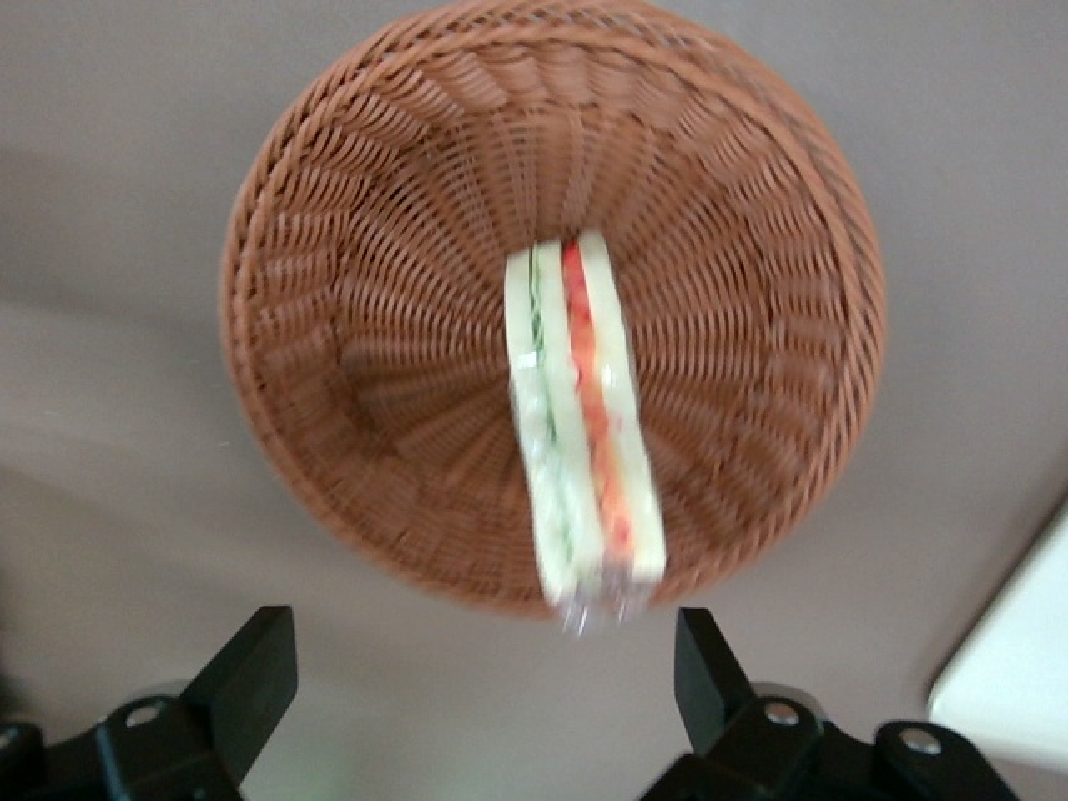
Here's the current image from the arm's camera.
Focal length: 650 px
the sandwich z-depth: 10.1 inches
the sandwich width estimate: 1.9 inches
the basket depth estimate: 11.9 inches
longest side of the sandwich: 6.2 inches
